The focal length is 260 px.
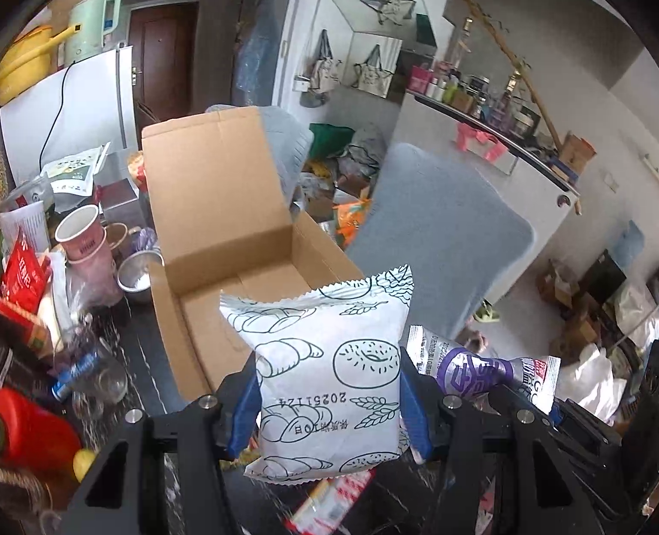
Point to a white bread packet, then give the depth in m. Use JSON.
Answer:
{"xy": [328, 369], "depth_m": 0.088}

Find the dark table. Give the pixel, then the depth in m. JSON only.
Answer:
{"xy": [148, 378], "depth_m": 0.300}

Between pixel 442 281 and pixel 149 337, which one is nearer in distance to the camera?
pixel 149 337

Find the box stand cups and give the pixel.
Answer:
(82,236)

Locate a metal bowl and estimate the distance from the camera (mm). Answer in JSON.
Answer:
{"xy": [135, 275], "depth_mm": 391}

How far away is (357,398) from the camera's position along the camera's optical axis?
0.087 meters

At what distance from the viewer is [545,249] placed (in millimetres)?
1844

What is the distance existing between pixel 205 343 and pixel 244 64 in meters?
2.016

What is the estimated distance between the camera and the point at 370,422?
8.7cm

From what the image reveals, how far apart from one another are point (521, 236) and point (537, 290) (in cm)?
203.6

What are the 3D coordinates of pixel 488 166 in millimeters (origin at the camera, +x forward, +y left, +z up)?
(1180, -864, 562)

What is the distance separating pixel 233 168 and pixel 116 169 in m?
0.259

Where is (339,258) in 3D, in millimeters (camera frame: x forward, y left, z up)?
(382, -15, 13)

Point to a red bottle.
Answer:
(32, 429)

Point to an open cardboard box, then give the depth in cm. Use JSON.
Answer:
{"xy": [225, 232], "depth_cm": 39.5}

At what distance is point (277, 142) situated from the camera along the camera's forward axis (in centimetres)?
59.3

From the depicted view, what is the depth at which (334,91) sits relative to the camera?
6.010ft

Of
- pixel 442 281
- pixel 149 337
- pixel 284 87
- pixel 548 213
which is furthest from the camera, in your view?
pixel 284 87

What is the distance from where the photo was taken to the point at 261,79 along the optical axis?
1542 millimetres

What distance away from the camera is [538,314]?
1.658m

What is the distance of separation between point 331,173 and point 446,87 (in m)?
1.132

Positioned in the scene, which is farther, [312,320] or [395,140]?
[395,140]

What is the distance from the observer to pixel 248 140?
417 mm
